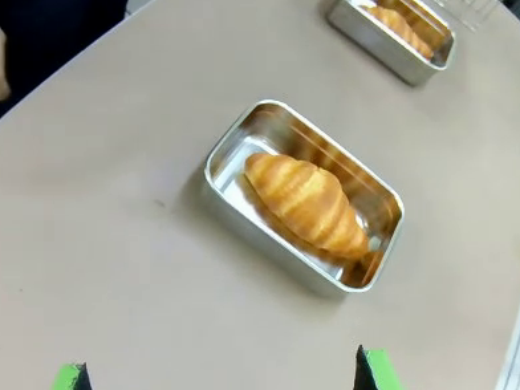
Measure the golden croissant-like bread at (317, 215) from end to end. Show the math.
Real size ≈ 12.4 cm
Opposite edges: (273, 155), (349, 259)
Size in the image = sqrt((349 - 273)^2 + (259 - 155)^2) = 129 px
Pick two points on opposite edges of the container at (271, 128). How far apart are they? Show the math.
Real size ≈ 12.6 cm
Opposite edges: (265, 252), (344, 150)
Size in the image = sqrt((344 - 265)^2 + (252 - 150)^2) = 129 px
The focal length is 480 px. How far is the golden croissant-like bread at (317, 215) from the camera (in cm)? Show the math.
Distance = focal length * real size / size in the image = 480 * 12.4 / 129 = 46.1 cm
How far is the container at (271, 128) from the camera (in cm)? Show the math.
Distance = focal length * real size / size in the image = 480 * 12.6 / 129 = 46.9 cm
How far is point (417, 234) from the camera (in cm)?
51.6
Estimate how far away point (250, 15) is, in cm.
56.5
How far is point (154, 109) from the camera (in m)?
0.47
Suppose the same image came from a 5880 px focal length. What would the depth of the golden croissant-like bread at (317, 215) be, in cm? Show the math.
Distance = focal length * real size / size in the image = 5880 * 12.4 / 129 = 565.2 cm
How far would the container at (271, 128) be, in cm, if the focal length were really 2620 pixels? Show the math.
Distance = focal length * real size / size in the image = 2620 * 12.6 / 129 = 255.9 cm
